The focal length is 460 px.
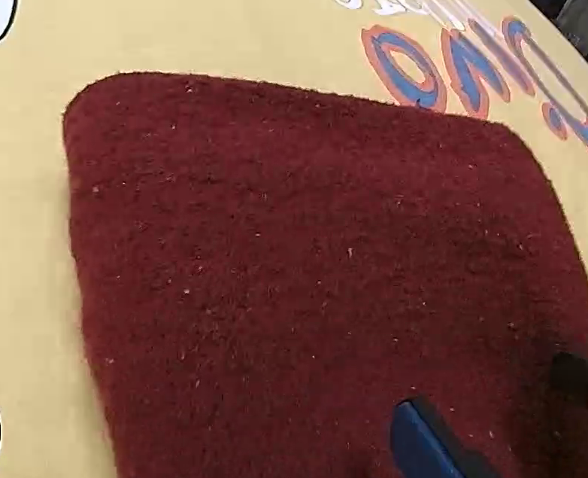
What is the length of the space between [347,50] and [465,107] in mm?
116

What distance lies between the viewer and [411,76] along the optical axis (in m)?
0.38

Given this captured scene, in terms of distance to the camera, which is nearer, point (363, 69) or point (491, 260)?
point (491, 260)

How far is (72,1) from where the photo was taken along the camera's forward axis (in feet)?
1.05

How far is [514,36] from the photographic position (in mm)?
538

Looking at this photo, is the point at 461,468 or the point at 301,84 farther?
the point at 301,84

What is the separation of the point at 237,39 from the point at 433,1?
29.8 centimetres

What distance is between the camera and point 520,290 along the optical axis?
21.5cm

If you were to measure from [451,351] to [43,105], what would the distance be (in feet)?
0.89

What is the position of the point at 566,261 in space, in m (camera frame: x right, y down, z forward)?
(0.156, 0.010, 0.232)

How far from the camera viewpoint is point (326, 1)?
0.41 metres

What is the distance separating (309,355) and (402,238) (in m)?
0.07

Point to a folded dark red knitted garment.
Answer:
(302, 299)

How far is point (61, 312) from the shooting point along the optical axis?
20.0cm

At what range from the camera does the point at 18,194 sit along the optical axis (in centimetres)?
22.3

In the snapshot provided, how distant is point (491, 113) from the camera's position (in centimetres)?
39.9

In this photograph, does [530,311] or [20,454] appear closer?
[20,454]

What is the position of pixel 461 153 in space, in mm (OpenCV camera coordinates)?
(94, -47, 245)
